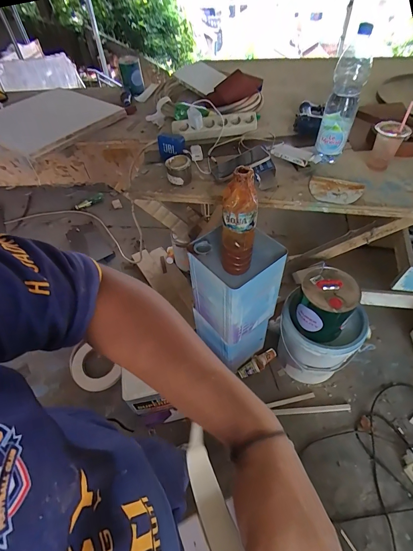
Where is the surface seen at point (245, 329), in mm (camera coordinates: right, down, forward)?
(141, 194, 1086)

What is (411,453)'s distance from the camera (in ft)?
3.786

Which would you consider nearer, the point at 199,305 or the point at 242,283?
the point at 242,283

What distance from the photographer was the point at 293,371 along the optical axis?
1.314 meters

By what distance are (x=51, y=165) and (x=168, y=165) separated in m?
0.657

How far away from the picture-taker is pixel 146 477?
1.126ft

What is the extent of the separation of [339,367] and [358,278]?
3.282ft

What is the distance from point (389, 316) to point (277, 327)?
58.4cm

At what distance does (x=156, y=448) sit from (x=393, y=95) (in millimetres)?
1663

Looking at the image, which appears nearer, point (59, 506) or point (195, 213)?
point (59, 506)

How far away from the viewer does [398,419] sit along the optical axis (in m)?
1.239

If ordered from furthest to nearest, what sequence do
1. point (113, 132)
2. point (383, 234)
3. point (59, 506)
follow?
1. point (113, 132)
2. point (383, 234)
3. point (59, 506)

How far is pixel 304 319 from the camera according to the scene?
41.09 inches

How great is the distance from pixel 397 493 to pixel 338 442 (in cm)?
23.1

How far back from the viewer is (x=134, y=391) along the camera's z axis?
3.281 feet

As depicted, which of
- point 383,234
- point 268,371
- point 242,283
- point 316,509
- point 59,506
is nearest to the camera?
point 59,506

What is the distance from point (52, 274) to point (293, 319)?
0.977 m

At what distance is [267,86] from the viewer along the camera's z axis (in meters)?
1.194

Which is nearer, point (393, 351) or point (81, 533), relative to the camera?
point (81, 533)

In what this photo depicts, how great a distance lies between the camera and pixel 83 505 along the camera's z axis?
0.673 ft

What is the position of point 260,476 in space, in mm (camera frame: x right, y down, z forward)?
(37, 137, 206)

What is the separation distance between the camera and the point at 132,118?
1.326 meters

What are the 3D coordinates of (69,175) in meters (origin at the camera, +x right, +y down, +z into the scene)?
(-0.586, -0.427, 1.285)
